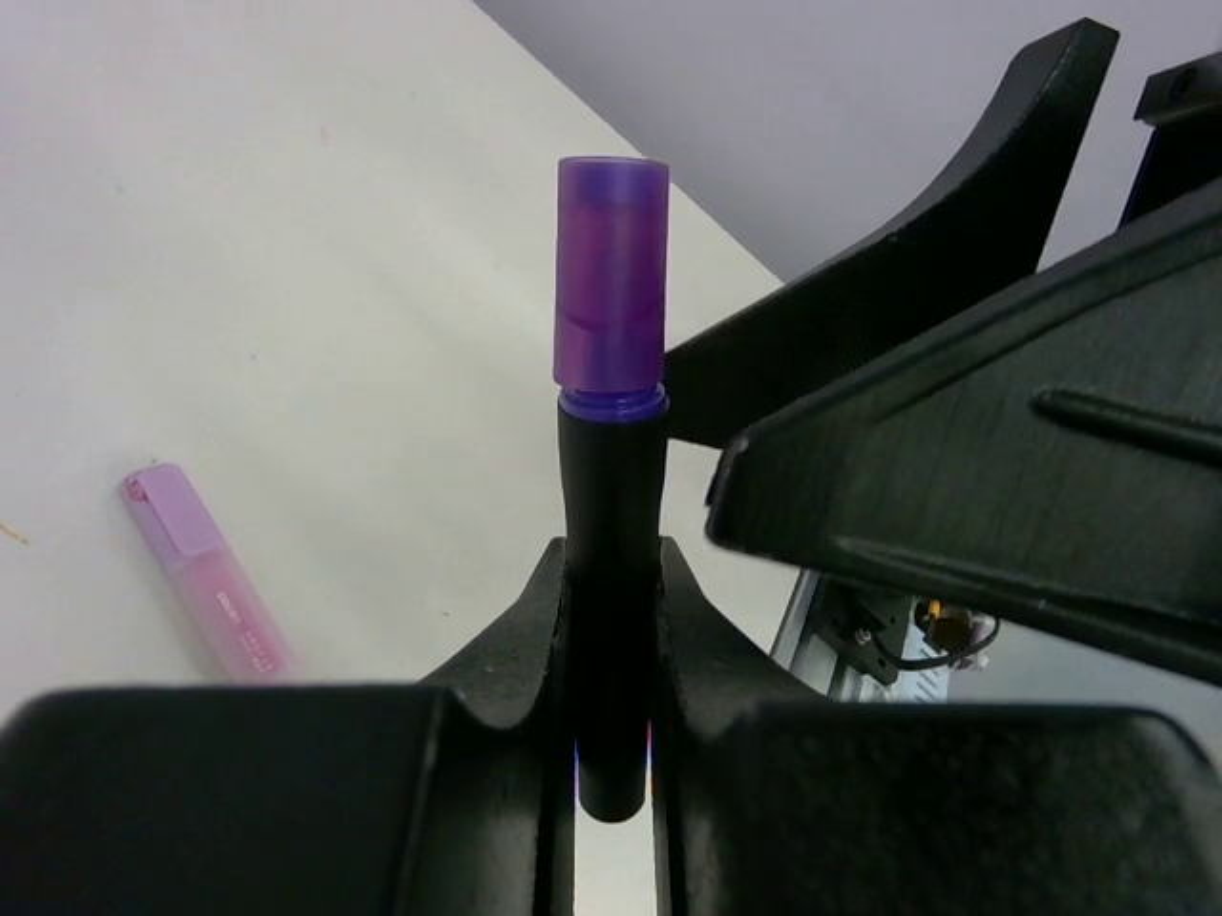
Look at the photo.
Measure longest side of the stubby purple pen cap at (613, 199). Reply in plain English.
It's about 1.2 in long.

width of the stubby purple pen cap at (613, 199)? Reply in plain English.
0.6 in

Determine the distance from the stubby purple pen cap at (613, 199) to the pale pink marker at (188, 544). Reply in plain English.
Looks like 10.4 in.

